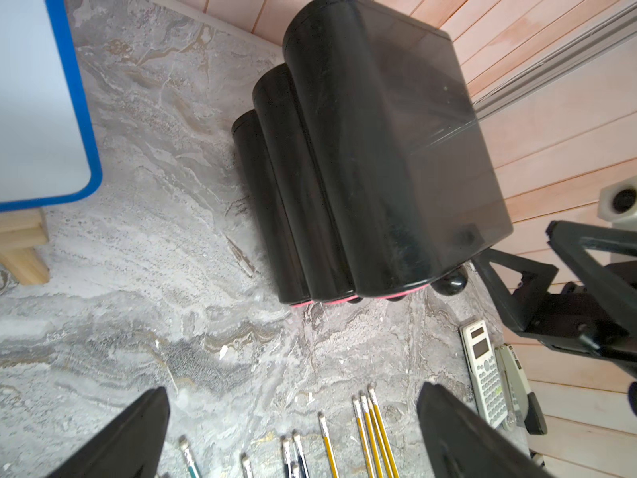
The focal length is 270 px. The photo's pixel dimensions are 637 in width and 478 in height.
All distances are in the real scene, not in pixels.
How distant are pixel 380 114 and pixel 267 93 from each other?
0.346ft

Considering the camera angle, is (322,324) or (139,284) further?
(322,324)

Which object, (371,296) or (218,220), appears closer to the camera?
(371,296)

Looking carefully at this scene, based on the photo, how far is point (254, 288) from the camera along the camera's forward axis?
292 mm

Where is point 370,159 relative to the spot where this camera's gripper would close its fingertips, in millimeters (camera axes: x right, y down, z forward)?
(42, -100, 85)

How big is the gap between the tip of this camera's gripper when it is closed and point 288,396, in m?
0.227

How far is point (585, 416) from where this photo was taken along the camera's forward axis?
565 millimetres

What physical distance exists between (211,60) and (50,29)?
263 millimetres

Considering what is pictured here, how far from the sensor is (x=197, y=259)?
26.2 cm

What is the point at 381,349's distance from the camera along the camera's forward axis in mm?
389

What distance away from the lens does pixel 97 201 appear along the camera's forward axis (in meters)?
0.221

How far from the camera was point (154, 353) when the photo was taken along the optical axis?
224mm

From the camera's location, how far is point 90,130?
126mm

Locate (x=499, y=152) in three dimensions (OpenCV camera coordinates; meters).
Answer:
(0.420, -0.188, 0.670)

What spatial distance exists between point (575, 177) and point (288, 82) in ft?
2.093

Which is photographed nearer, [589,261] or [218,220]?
[589,261]

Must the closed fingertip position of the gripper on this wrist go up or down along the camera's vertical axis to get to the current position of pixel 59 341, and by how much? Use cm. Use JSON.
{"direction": "down", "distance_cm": 2.2}

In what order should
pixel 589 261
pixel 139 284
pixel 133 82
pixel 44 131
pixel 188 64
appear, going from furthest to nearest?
pixel 188 64, pixel 133 82, pixel 139 284, pixel 589 261, pixel 44 131

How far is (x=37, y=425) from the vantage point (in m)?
0.172

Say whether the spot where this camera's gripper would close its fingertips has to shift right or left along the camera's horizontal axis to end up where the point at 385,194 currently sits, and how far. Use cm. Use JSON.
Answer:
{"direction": "right", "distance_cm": 5.1}

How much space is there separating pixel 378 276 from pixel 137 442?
0.146m

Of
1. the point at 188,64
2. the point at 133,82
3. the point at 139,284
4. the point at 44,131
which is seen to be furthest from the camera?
the point at 188,64

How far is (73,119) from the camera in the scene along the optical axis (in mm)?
118

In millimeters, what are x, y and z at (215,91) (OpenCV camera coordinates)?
(-125, -166, 313)

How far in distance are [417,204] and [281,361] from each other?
21.4 cm

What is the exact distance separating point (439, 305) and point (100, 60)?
567 millimetres

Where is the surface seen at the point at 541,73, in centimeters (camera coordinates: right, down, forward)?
(44.9, -31.6, 59.2)
